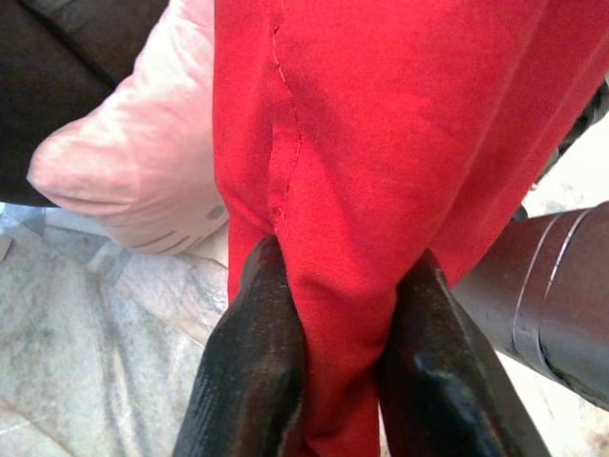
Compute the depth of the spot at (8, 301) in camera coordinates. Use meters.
0.743 meters
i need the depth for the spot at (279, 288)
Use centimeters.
6.3 centimeters
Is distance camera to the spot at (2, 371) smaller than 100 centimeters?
yes
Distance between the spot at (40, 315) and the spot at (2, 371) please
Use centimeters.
11.6 centimeters
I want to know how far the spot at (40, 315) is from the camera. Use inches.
28.7 inches
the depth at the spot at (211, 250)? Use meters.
0.686 meters
